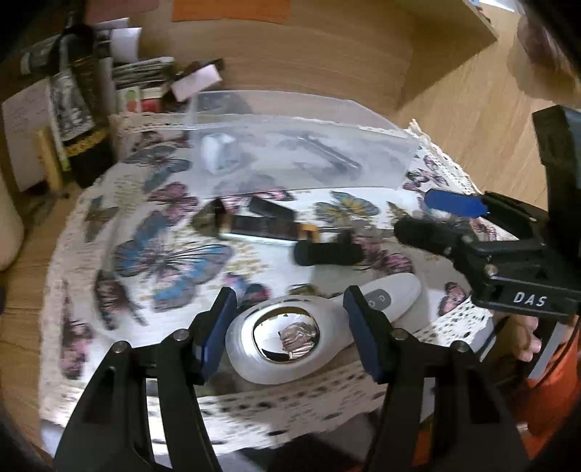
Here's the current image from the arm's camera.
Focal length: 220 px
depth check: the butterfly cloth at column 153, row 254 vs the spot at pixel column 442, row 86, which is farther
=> the spot at pixel column 442, row 86
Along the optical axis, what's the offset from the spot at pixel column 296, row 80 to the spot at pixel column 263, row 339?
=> -10.9 inches
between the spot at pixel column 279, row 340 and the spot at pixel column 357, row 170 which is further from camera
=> the spot at pixel column 357, row 170
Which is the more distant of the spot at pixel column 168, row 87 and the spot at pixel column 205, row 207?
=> the spot at pixel column 168, row 87
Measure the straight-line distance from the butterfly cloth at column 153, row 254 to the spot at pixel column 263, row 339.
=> 4.5 inches
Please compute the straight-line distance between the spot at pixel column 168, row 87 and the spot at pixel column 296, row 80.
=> 9.6 inches
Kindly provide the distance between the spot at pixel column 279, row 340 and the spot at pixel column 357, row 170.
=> 8.0 inches
